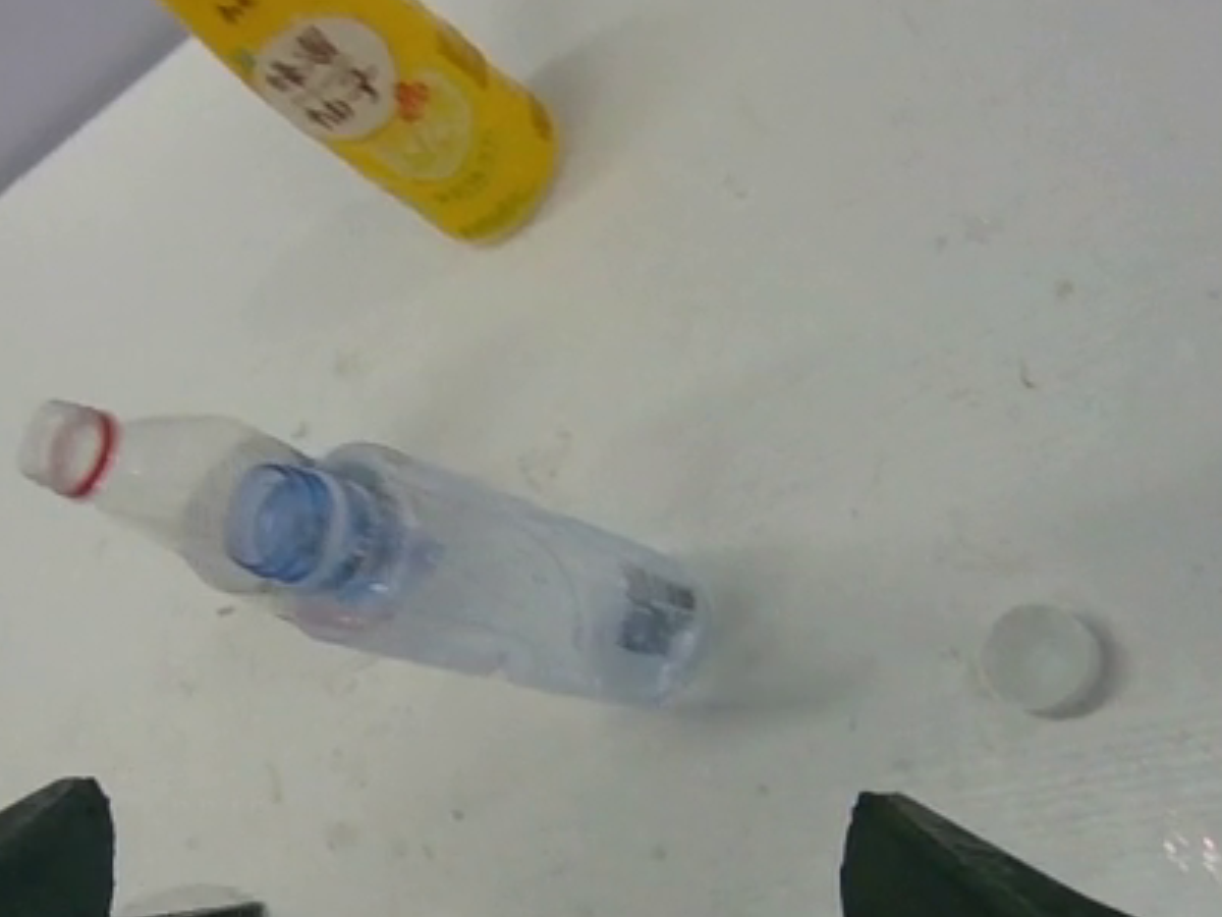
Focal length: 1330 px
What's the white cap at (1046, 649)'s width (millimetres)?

Maybe 32 millimetres.

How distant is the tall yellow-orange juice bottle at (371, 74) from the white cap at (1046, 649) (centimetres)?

Estimated: 30 centimetres.

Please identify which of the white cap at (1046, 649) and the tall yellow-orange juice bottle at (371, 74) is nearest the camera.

The white cap is closer to the camera.

